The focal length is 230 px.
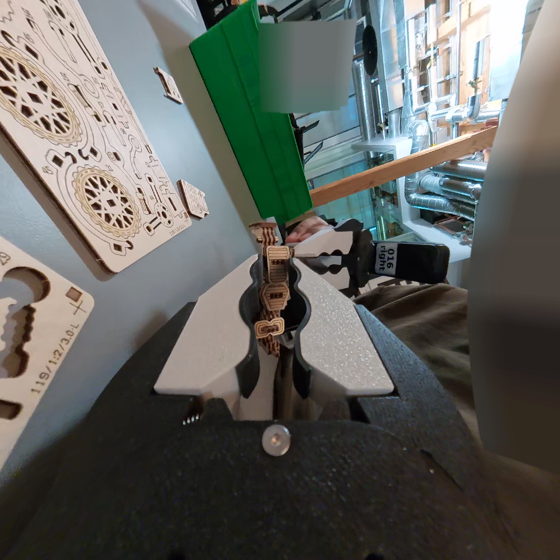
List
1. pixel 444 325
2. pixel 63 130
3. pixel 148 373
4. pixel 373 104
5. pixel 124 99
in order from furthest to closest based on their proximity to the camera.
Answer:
pixel 373 104 > pixel 444 325 > pixel 124 99 > pixel 63 130 > pixel 148 373

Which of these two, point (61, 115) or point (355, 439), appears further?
point (61, 115)

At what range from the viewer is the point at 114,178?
0.117 metres

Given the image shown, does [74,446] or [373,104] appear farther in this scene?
[373,104]

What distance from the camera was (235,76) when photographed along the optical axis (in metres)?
0.328

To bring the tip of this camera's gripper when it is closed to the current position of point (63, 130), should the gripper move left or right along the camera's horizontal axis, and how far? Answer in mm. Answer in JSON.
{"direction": "left", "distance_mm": 90}

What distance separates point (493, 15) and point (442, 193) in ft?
5.438

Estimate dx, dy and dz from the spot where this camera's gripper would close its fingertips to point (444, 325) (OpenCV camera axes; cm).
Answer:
(22.9, 7.8, 17.5)

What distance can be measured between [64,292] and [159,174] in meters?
0.107

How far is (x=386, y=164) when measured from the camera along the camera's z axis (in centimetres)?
267.5

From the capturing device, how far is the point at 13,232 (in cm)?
7.3

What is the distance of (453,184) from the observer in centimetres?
270.6

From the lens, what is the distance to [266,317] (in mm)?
164

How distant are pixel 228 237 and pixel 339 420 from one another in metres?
0.226

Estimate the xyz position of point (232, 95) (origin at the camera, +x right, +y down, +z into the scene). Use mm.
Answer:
(-69, -269, 343)

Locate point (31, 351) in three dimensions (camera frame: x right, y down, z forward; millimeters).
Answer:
(-71, 20, 68)

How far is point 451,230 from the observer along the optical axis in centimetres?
347.3

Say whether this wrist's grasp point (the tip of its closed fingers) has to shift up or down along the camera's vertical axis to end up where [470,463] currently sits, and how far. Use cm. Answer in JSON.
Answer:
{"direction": "down", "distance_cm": 5.4}

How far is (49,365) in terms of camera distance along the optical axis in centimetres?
7.1

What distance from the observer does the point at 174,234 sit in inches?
6.06

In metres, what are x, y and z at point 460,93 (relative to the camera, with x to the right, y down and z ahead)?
(2.303, -2.373, 2.994)

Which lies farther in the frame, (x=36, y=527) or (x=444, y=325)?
(x=444, y=325)

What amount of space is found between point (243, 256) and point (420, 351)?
0.842 ft

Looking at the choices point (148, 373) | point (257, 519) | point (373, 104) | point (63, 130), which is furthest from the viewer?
point (373, 104)

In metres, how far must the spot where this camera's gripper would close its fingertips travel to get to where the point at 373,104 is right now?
6.178

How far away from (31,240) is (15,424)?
2.15 inches

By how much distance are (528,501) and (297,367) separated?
8.96 inches
